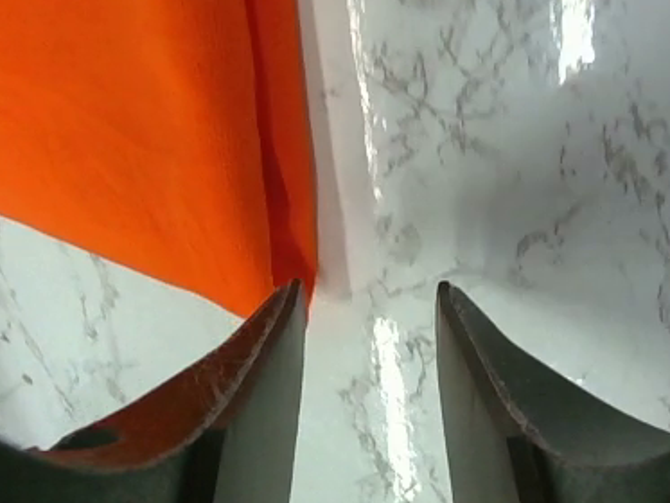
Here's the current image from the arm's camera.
How far apart are the spot at (268, 392) and the spot at (543, 313) in real space, point to point in millimeters?

Approx. 73 mm.

Tell me: the spot at (268, 392) or the spot at (543, 313), which is nearer the camera?

The spot at (268, 392).

From the camera's point of view, is the spot at (211, 326) more than 120 mm away? Reply YES or NO.

YES.

I want to know how far the spot at (573, 327) is from the camera. I need it in millimeters.

Approx. 147 mm.

Which sits in front relative to the camera, the spot at (358, 205) or the spot at (317, 458)?

The spot at (358, 205).

Please determine how far apart the spot at (358, 205) and the spot at (317, 458) are. I need it in millimeters.

Approx. 104 mm.

How far is the spot at (281, 69) to the spot at (573, 327) in millimeters?

Approx. 85 mm.

